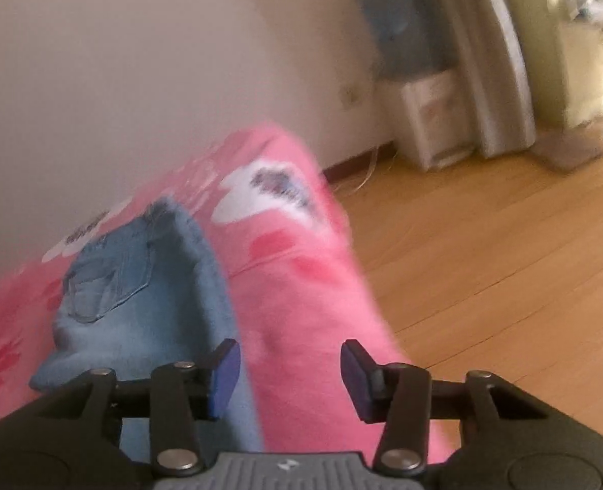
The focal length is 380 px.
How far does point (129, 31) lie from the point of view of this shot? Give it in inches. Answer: 46.1 inches.
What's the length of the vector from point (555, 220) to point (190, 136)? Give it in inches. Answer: 52.5 inches.
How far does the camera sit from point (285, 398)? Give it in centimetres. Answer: 20.4 centimetres.
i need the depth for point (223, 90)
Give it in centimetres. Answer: 136.3 centimetres.
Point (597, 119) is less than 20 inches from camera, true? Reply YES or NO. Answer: NO.
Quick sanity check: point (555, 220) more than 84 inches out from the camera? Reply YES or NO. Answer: NO.
